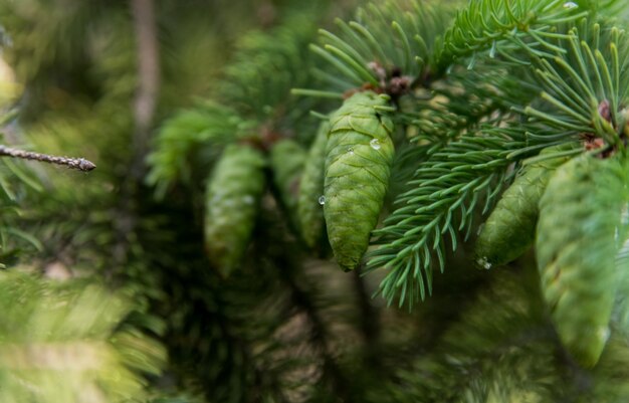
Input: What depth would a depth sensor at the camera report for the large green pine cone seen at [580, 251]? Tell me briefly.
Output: Maybe 22.4 cm.
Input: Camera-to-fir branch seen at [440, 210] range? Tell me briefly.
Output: 26.8 cm from the camera.
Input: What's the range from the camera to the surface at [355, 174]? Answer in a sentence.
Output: It's 25.6 cm away.
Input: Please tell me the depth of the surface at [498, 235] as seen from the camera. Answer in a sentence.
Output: The depth is 25.1 cm.
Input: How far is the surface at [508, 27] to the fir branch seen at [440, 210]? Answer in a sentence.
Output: The distance is about 5.1 cm.
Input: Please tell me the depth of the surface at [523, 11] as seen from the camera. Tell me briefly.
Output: About 25.7 cm.
